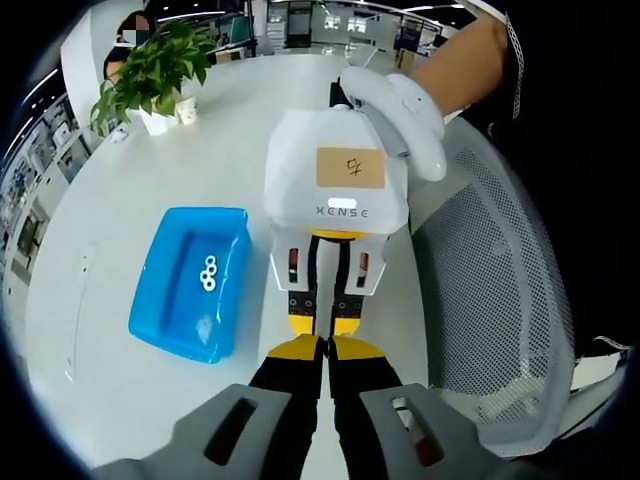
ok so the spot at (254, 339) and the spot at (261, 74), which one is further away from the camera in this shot The spot at (261, 74).
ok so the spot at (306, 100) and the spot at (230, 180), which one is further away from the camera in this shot The spot at (306, 100).
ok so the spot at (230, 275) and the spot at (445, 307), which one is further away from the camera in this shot The spot at (445, 307).
